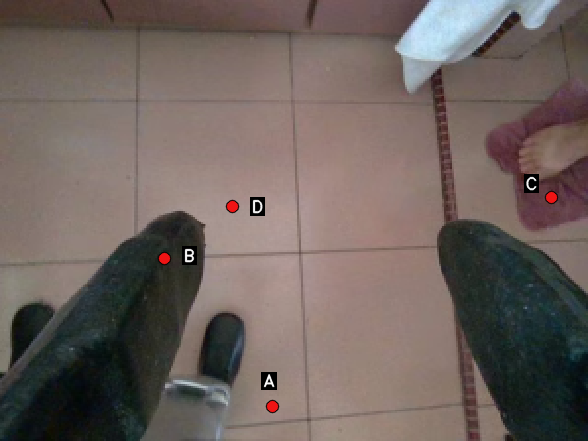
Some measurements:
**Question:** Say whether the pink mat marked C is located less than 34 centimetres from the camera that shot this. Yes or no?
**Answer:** No.

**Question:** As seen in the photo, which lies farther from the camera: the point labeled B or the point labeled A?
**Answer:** The point labeled A.

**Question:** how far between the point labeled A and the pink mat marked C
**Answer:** 68.7 centimetres.

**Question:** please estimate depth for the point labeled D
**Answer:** 69.0 centimetres.

